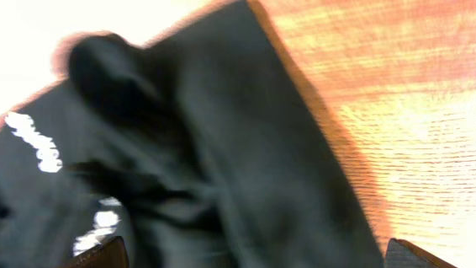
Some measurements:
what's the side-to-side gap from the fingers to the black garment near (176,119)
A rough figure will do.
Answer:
Left 2 inches.
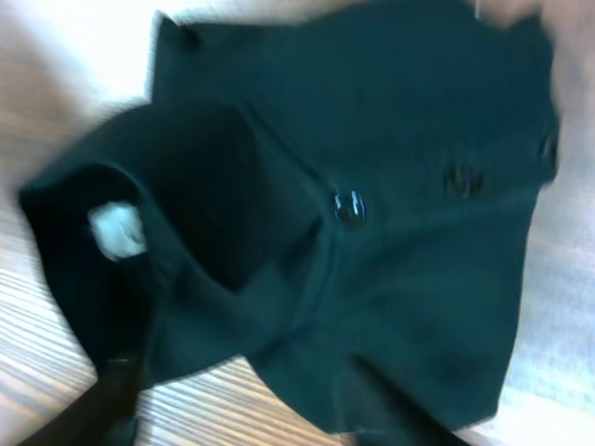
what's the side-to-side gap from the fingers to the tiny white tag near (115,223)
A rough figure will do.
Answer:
Left 4 inches.
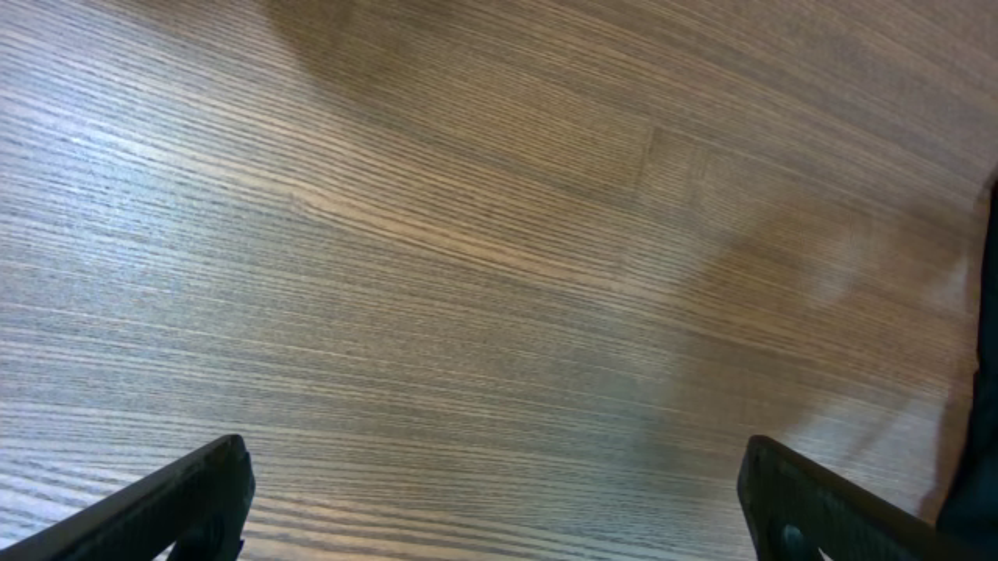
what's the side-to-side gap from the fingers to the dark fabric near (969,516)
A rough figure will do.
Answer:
Right 13 inches.
